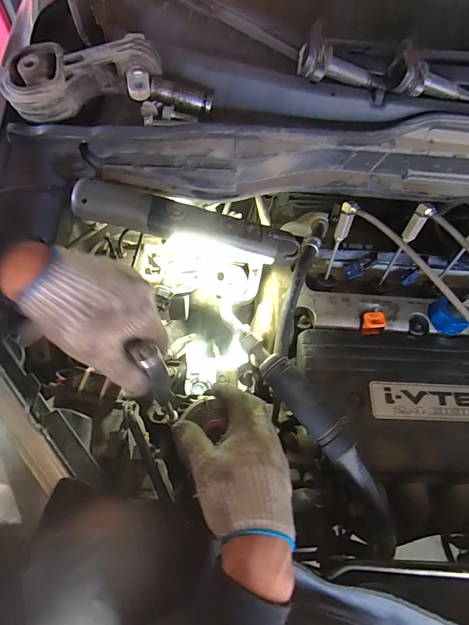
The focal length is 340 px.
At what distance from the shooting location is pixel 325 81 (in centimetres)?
45.1

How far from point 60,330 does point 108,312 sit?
1.60 inches

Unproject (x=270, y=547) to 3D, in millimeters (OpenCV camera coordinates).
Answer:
(28, 186, 270)

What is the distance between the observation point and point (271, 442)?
1.102ft

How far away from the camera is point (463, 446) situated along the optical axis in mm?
476

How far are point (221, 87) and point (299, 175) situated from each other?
0.161 m

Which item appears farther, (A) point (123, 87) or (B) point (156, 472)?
(A) point (123, 87)

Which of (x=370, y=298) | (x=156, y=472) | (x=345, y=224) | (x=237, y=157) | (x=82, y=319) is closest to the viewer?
(x=82, y=319)

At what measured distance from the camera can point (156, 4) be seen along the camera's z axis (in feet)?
1.680

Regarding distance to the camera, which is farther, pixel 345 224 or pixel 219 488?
pixel 345 224

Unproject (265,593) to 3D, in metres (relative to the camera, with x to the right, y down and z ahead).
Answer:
(0.023, 0.207, 0.252)

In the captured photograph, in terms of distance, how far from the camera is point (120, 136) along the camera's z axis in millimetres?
443

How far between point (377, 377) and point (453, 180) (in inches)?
12.58

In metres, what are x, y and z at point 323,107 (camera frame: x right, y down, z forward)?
(0.120, -0.278, 0.461)

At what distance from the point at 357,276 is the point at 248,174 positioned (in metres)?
0.261

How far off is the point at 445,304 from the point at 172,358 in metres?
0.453

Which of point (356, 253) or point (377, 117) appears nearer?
point (377, 117)

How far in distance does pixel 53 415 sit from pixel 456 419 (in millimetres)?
521

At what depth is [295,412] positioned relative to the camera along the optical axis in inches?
15.74

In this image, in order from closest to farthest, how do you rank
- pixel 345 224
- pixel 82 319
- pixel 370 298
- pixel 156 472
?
1. pixel 82 319
2. pixel 156 472
3. pixel 345 224
4. pixel 370 298

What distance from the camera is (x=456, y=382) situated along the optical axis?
0.508 m

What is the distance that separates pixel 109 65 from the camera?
1.443ft

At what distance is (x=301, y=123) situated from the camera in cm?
44.5
